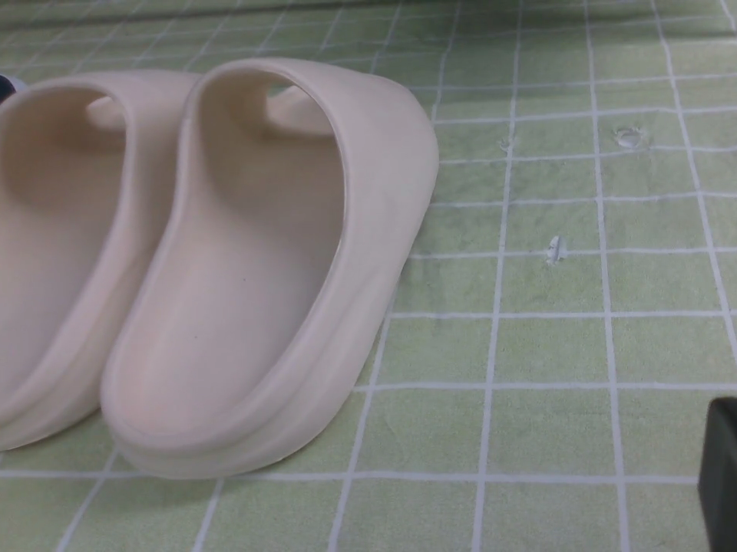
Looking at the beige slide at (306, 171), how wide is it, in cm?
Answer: 10.2 cm.
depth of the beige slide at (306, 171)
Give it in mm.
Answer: 372 mm.
